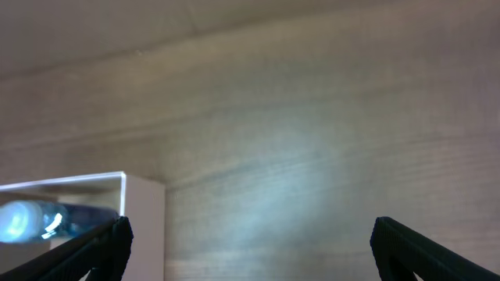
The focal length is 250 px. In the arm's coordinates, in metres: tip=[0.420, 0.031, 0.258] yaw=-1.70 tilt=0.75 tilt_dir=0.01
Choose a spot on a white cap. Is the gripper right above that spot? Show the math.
White cap: at (21, 215)
Spot straight below the gripper: (273, 225)
Offset right in the image ≈ -0.257 m
Offset up in the image ≈ 0.008 m
Image right, in the arm's axes = (cos(yaw), sin(yaw)) = (cos(-1.70), sin(-1.70)) = (-0.129, -0.992)
Image up, in the arm's axes = (-sin(yaw), cos(yaw)) = (0.992, -0.129)
Move = offset right × image right + offset up × image up = -0.257 × (-0.129, -0.992) + 0.008 × (0.992, -0.129) = (0.041, 0.254) m
Target = tip + move = (0.420, 0.031) + (0.041, 0.254) = (0.461, 0.285) m
Distance to move = √(0.041² + 0.254²) = 0.257 m
Lined up (within 0.02 m)? 0.257 ≥ 0.02, so no
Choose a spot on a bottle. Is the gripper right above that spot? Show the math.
Bottle: at (37, 221)
Spot straight below the gripper: (273, 225)
Offset right in the image ≈ -0.249 m
Offset up in the image ≈ 0.003 m
Image right, in the arm's axes = (cos(yaw), sin(yaw)) = (cos(-1.70), sin(-1.70)) = (-0.129, -0.992)
Image up, in the arm's axes = (-sin(yaw), cos(yaw)) = (0.992, -0.129)
Move = offset right × image right + offset up × image up = -0.249 × (-0.129, -0.992) + 0.003 × (0.992, -0.129) = (0.035, 0.247) m
Target = tip + move = (0.420, 0.031) + (0.035, 0.247) = (0.455, 0.278) m
Distance to move = √(0.035² + 0.247²) = 0.249 m
Lined up (within 0.02 m)? 0.249 ≥ 0.02, so no
